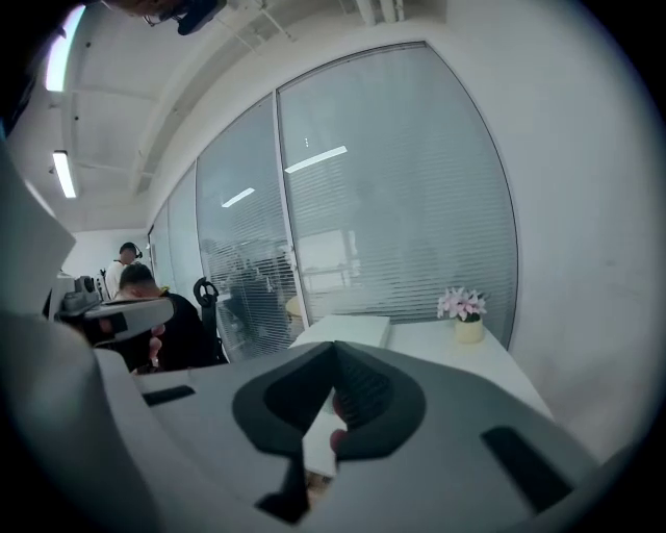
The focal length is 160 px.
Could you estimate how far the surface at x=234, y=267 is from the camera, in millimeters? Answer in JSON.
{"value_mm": 1042}

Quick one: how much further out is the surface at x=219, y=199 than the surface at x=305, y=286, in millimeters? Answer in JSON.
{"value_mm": 190}

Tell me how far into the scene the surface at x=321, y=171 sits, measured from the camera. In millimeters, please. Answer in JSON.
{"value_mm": 709}

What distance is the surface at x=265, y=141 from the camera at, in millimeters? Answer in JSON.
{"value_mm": 798}

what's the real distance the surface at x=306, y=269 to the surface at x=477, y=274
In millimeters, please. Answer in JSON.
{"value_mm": 799}

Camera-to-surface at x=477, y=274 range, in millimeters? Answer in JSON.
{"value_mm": 520}

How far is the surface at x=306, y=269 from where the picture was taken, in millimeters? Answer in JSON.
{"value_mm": 810}

